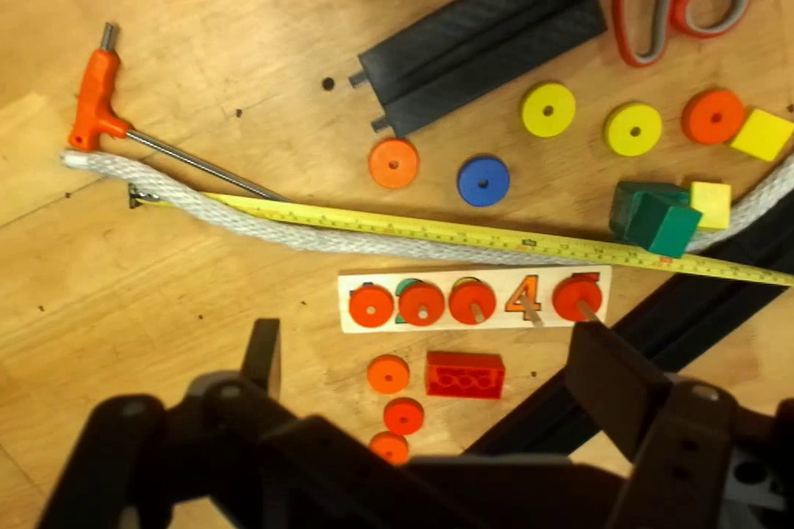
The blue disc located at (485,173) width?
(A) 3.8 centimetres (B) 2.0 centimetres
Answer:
(A) 3.8 centimetres
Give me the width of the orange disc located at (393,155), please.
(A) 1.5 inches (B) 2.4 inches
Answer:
(A) 1.5 inches
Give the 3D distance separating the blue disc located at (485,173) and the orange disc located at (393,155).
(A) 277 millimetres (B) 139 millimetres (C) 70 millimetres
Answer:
(C) 70 millimetres
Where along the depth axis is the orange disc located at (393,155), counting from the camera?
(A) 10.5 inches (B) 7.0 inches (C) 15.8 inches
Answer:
(C) 15.8 inches
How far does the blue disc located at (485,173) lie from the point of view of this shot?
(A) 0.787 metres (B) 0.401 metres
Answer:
(B) 0.401 metres
